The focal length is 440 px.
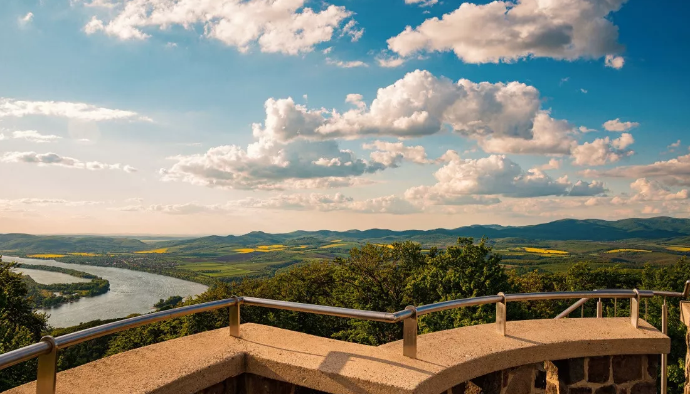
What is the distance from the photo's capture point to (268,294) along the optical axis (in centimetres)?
3607

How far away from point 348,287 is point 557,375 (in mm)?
28710

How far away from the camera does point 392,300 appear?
99.9 feet

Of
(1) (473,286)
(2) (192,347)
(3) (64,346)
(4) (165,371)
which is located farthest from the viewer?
(1) (473,286)

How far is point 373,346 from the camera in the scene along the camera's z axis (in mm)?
3011

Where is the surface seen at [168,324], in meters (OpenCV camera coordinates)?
(-13.12, 9.56, 32.47)

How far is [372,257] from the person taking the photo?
32.7 metres

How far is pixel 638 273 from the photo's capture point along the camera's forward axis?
4854 cm

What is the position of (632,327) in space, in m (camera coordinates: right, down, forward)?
(2.47, 1.13, 3.75)

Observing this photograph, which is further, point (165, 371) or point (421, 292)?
point (421, 292)

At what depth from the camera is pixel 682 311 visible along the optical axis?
4.46m

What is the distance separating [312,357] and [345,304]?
94.1 feet

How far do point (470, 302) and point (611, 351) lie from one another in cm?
130

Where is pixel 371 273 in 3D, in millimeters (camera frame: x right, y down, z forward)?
(1946, 5662, 31758)

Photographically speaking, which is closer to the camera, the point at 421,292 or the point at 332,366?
the point at 332,366

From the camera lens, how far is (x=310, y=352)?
287cm

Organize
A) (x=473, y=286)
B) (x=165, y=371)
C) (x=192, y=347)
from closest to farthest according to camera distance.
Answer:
(x=165, y=371) → (x=192, y=347) → (x=473, y=286)

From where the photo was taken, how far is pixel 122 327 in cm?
247

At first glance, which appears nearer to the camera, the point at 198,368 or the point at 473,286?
the point at 198,368

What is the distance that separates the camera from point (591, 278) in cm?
4377

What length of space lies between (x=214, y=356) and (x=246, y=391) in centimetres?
35

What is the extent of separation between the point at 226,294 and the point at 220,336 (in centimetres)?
3181

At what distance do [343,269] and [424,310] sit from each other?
99.6 feet
